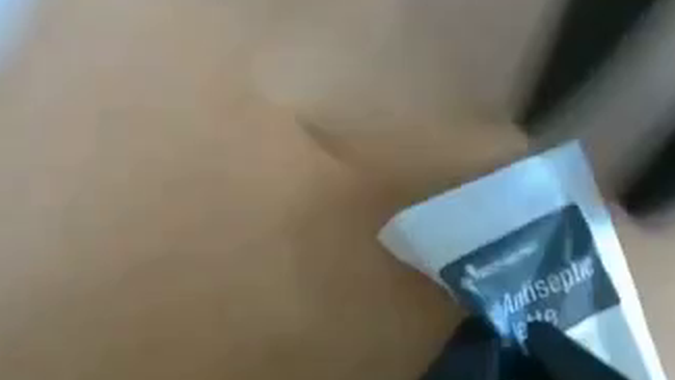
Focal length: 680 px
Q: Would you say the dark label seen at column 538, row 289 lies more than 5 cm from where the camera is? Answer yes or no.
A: Yes.
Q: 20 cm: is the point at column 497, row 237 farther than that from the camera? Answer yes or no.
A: No.
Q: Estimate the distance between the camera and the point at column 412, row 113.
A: 11.2 cm.
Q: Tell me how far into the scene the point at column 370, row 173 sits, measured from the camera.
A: 10.8 cm.
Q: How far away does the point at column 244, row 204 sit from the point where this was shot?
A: 10.2 cm.
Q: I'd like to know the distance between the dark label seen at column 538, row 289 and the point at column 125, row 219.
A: 6.0 cm.
